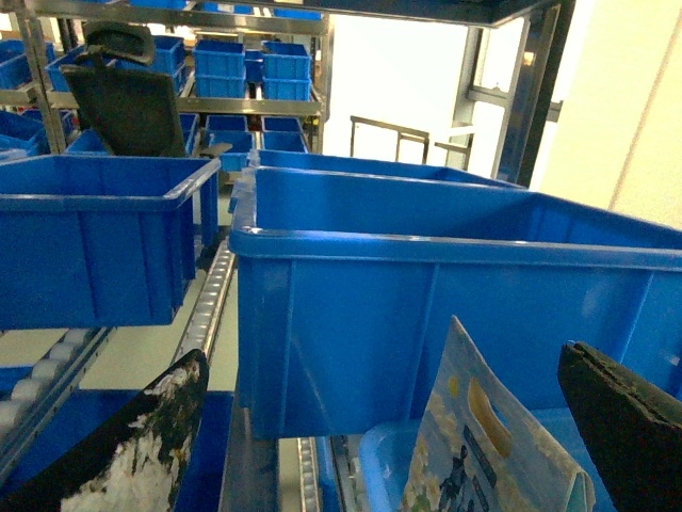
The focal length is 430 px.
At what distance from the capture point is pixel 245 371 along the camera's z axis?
1.090ft

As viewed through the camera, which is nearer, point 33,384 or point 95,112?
point 33,384

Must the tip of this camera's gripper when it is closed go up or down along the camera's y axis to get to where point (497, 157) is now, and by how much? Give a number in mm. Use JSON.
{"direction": "up", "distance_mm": 247}

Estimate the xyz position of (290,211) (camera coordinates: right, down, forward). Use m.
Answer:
(-0.088, -0.077, 0.603)

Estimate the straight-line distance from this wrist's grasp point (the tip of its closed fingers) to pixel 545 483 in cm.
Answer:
10.5

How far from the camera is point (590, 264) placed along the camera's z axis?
13.05 inches

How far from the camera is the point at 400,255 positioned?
0.290 meters

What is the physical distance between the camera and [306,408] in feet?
1.077

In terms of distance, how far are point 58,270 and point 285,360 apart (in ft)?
1.195

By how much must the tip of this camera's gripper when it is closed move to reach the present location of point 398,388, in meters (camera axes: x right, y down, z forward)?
(0.026, 0.073, 0.239)

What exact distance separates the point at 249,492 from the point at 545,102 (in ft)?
2.539

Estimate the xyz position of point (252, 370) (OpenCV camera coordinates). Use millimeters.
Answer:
(-75, 77, 319)

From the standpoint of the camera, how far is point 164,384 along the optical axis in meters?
0.083

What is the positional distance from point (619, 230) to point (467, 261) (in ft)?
1.119

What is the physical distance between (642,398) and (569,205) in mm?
609

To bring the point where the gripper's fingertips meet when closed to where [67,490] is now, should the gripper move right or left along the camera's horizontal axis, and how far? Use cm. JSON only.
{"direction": "left", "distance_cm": 4.9}

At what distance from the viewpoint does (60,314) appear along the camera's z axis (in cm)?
52.5

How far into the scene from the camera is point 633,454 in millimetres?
79

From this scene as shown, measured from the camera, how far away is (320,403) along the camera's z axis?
32.9 cm

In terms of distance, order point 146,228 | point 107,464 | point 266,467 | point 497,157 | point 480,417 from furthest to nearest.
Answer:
point 497,157 → point 146,228 → point 266,467 → point 480,417 → point 107,464

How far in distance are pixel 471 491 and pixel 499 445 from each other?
37 mm

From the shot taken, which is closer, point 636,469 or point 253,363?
point 636,469

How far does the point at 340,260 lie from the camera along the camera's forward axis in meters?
0.286

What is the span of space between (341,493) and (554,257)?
246mm

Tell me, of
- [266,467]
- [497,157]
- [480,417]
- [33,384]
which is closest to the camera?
[480,417]

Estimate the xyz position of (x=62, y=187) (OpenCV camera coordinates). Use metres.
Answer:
(-0.575, -0.158, 0.841)

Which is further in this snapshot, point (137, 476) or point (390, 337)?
point (390, 337)
